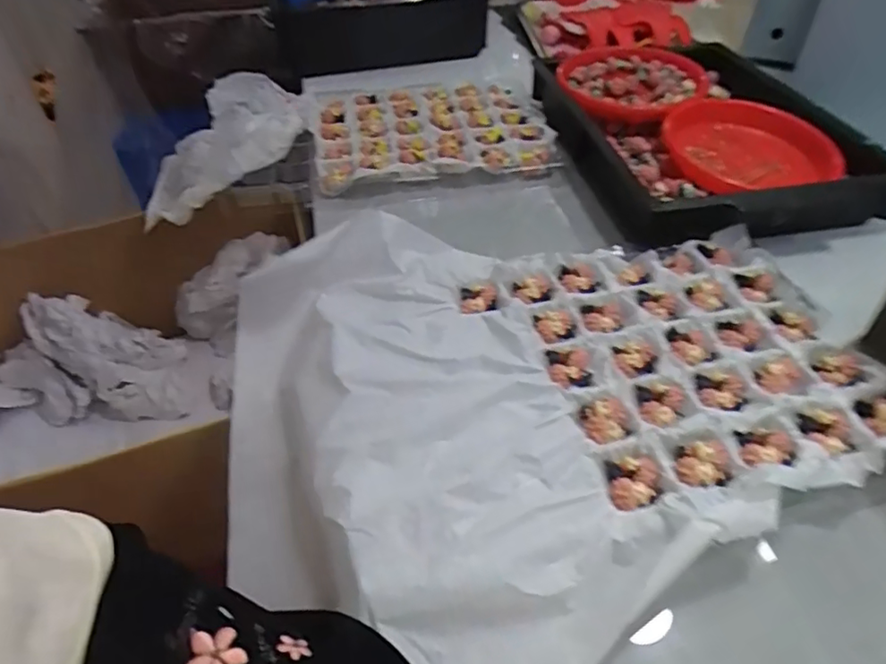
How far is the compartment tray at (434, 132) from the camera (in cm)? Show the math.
Opposite edges: (314, 161), (553, 130)
Physical span ≈ 31.0 cm
Span in pixels = √((553 − 314)² + (161 − 130)²) = 241 px
Focal length ≈ 570 px
Depth = focal length × physical span / span in pixels = 570 × 31.0 / 241 = 73.3 cm
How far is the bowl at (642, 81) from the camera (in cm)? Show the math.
Opposite edges: (557, 80), (710, 84)
Physical span ≈ 19.9 cm
Span in pixels = √((710 − 557)² + (84 − 80)²) = 153 px
Depth = focal length × physical span / span in pixels = 570 × 19.9 / 153 = 74.1 cm
